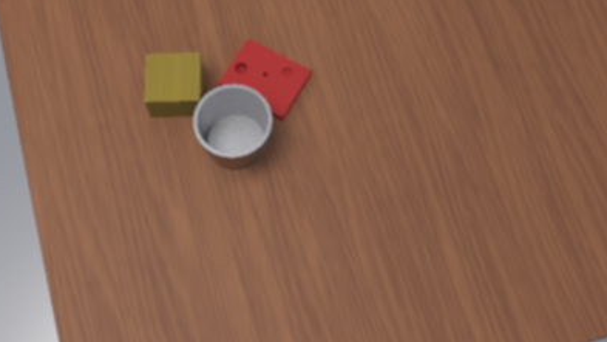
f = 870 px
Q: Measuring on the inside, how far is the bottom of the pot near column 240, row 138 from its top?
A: about 0.072 m
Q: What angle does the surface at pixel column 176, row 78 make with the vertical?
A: about 90°
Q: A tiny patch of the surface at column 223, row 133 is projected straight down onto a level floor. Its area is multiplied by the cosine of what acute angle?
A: about 0°
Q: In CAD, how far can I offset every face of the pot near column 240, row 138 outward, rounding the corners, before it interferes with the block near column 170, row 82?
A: about 0.010 m
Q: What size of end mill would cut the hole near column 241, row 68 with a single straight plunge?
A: about 0.018 m
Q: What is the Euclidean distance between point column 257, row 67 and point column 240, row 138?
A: about 0.104 m
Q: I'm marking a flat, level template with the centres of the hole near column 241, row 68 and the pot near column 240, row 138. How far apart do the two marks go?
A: about 0.102 m
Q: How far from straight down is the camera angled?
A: about 19°
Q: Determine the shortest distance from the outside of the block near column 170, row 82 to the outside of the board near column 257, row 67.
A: about 0.021 m
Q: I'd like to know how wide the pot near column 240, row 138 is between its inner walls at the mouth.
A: about 0.093 m
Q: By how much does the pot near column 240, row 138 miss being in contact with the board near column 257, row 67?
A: about 0.012 m
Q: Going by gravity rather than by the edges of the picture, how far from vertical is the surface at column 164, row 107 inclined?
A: about 2°
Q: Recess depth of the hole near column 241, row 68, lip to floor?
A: about 0.012 m
